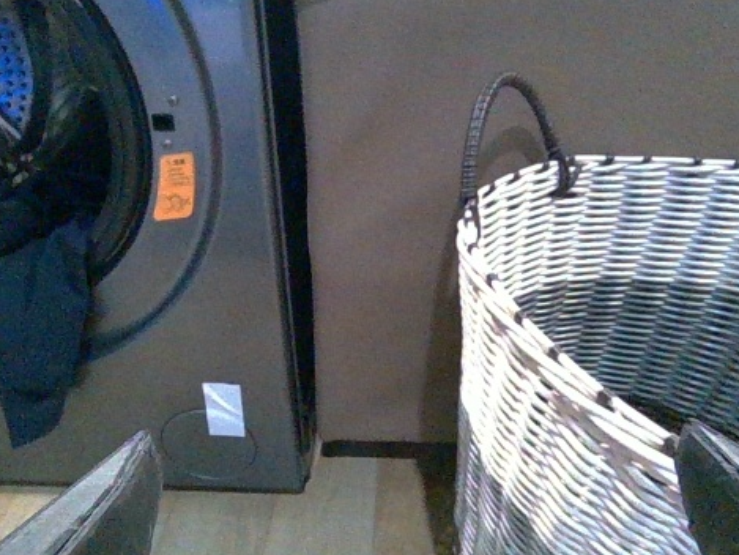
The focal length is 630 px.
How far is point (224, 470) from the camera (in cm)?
74.6
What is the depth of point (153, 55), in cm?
50.4
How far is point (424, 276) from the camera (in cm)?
59.5
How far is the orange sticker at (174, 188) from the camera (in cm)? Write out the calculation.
Real span ≈ 5.7 cm
Endpoints: (174, 155), (174, 218)
Span in the image = 218 - 155 = 63 px
Depth = focal length · real span / span in the image = 630 · 5.7 / 63 = 57.0 cm
